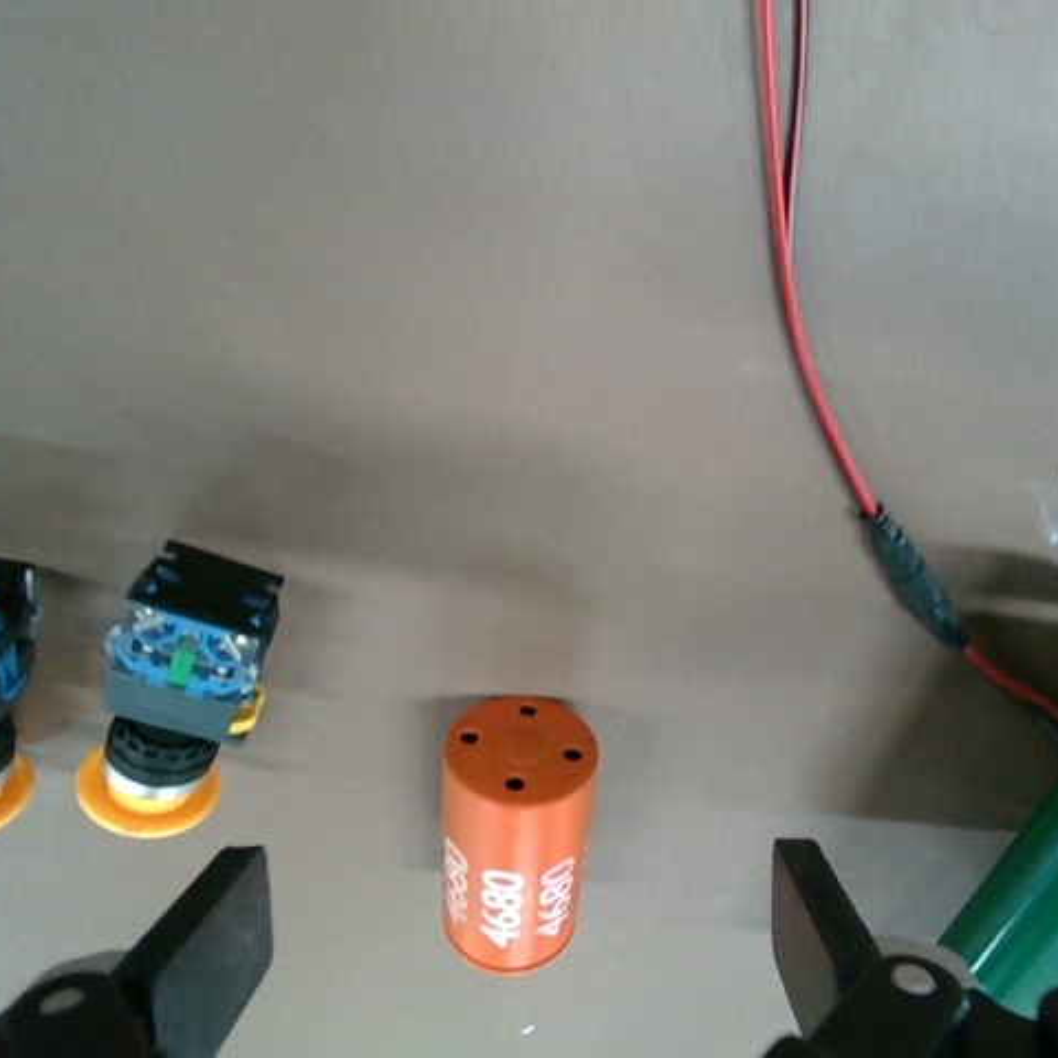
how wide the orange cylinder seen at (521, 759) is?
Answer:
4 centimeters.
